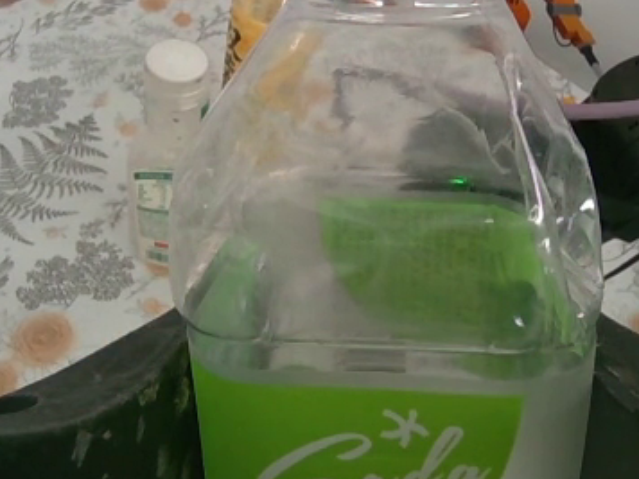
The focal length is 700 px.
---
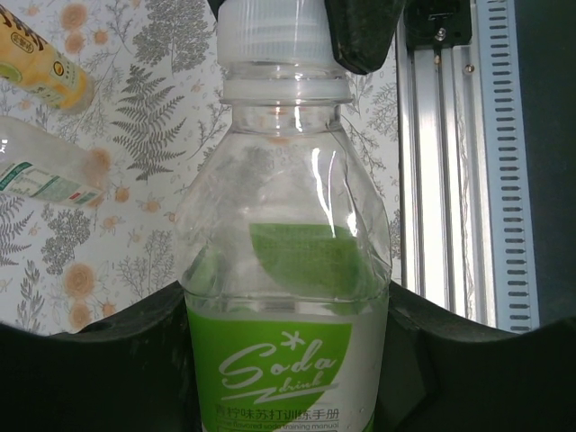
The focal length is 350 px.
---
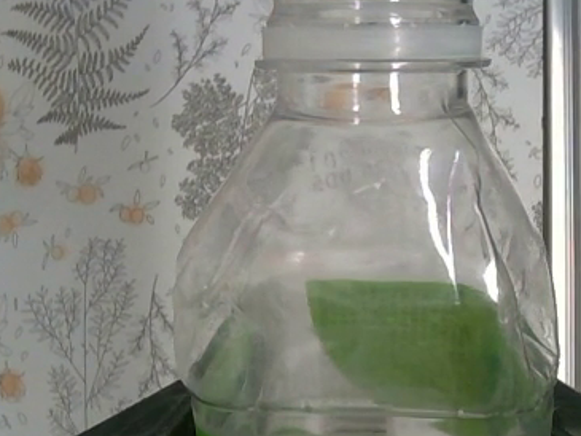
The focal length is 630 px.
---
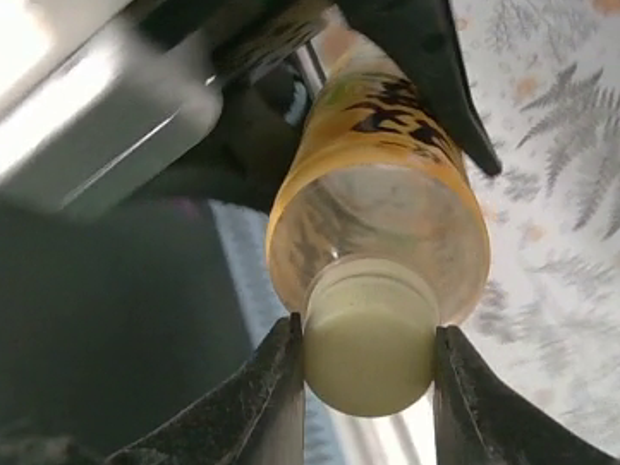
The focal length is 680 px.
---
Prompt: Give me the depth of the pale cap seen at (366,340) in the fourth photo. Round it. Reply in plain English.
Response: The estimated depth of the pale cap seen at (366,340) in the fourth photo from the camera is 5 inches.

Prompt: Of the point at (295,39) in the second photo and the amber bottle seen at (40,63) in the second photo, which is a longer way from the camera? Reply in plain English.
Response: Measured from the camera, the farther of the point at (295,39) in the second photo and the amber bottle seen at (40,63) in the second photo is the amber bottle seen at (40,63) in the second photo.

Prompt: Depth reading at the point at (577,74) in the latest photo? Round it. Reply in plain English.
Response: Along the camera's viewing axis, the point at (577,74) in the latest photo is 18 inches out.

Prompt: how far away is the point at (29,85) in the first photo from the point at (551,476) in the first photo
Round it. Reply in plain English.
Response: In the real scene, the point at (551,476) in the first photo and the point at (29,85) in the first photo are separated by 26 inches, point to point.

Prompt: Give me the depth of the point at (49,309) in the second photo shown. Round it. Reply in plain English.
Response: The depth of the point at (49,309) in the second photo shown is 17 inches.

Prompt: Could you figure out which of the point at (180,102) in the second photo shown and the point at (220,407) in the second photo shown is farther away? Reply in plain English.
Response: Checking the point at (180,102) in the second photo shown against the point at (220,407) in the second photo shown, the farther from the camera turns out to be the point at (180,102) in the second photo shown.

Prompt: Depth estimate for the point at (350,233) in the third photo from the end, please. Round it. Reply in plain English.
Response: In camera coordinates, the point at (350,233) in the third photo from the end has a depth of 4 inches.

